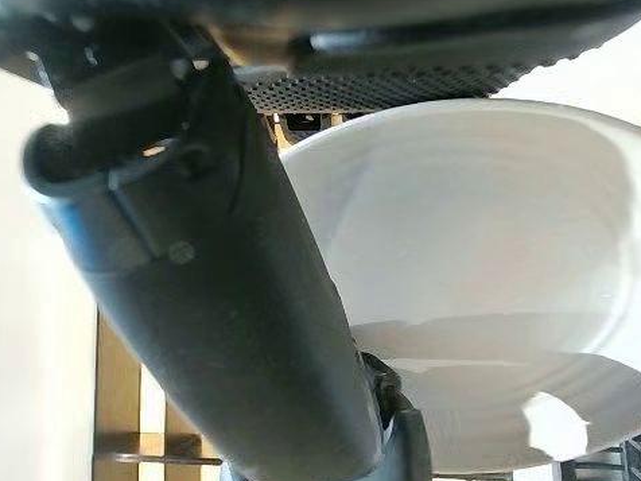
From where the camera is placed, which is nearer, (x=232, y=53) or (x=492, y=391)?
(x=232, y=53)

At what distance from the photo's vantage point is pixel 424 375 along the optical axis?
0.17 m

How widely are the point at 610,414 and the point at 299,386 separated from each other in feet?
0.50

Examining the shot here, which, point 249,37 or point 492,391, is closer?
point 249,37

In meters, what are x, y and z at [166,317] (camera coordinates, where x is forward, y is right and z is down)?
(0.061, -0.023, 0.012)

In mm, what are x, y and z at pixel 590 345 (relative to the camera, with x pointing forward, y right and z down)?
(158, 109, 42)

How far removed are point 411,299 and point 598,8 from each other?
122 millimetres

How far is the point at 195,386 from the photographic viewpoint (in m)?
0.07

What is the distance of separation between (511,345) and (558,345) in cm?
1.8

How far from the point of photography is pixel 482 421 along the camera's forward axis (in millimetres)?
173

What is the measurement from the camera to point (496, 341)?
0.17 metres

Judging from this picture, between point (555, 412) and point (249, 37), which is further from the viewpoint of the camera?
point (555, 412)

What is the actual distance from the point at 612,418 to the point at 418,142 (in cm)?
13.7

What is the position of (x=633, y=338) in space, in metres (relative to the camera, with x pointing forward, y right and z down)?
(0.149, 0.119, 0.037)

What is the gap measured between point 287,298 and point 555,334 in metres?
0.14

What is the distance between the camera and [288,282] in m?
0.06

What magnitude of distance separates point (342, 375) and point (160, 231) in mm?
44

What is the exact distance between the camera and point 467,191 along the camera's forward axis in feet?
0.44

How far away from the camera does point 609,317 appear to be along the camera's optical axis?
15.1 centimetres

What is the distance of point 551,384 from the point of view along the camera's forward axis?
16.6cm

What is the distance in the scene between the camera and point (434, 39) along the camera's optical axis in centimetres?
5.8
